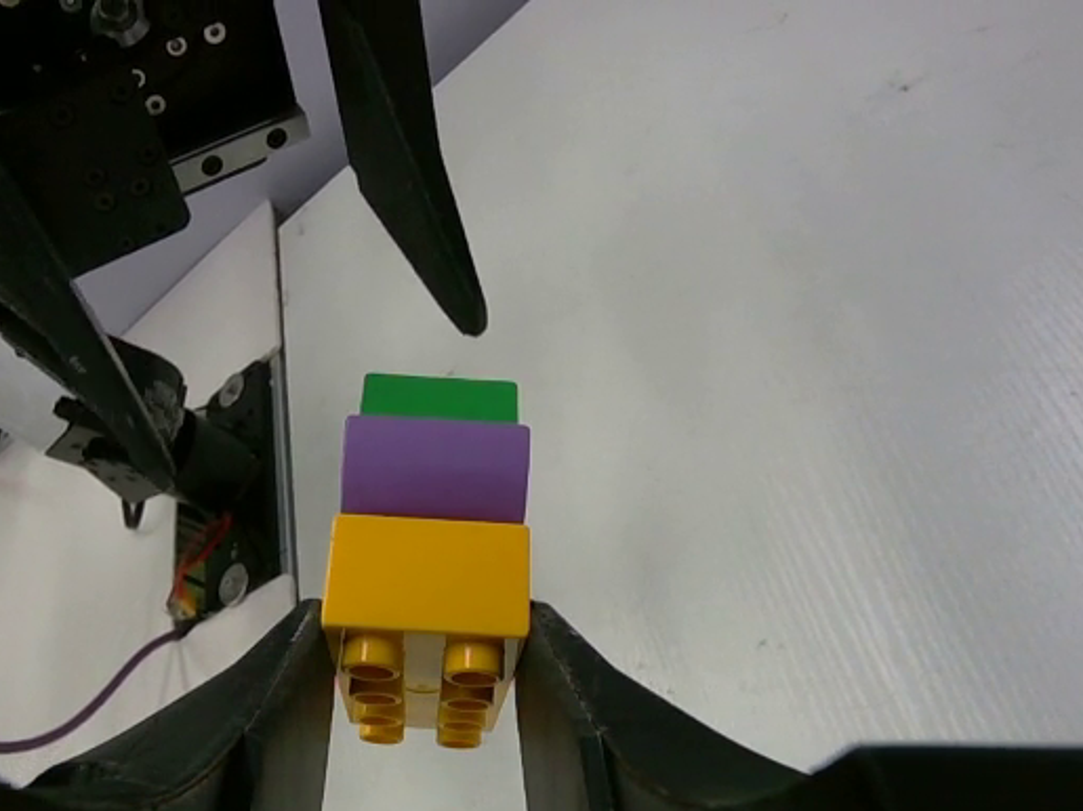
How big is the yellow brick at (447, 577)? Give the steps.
Physical size: about 3.1 cm
Edges: (329, 570), (528, 582)
Size in the image = sqrt((528 - 329)^2 + (582 - 570)^2) = 199 px
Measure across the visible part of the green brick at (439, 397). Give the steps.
Physical size: about 3.0 cm
Edges: (365, 393), (516, 402)
Size in the image = sqrt((516 - 365)^2 + (402 - 393)^2) = 151 px
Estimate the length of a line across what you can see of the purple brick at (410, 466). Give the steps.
Physical size: about 3.2 cm
Edges: (343, 462), (527, 475)
Size in the image = sqrt((527 - 343)^2 + (475 - 462)^2) = 184 px
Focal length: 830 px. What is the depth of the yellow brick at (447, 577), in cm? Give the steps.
Distance = focal length * physical size / size in the image = 830 * 3.1 / 199 = 12.9 cm
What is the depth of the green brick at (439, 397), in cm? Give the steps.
Distance = focal length * physical size / size in the image = 830 * 3.0 / 151 = 16.5 cm
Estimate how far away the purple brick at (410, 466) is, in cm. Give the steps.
Distance = focal length * physical size / size in the image = 830 * 3.2 / 184 = 14.4 cm
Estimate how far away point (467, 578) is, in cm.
12.8
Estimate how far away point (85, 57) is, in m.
0.19
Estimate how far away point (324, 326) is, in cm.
62.4
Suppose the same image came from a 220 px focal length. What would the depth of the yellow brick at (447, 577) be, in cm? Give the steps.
Distance = focal length * physical size / size in the image = 220 * 3.1 / 199 = 3.4 cm
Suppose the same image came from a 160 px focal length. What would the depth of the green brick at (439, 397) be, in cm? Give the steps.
Distance = focal length * physical size / size in the image = 160 * 3.0 / 151 = 3.2 cm
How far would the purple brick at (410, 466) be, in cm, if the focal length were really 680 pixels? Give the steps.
Distance = focal length * physical size / size in the image = 680 * 3.2 / 184 = 11.8 cm
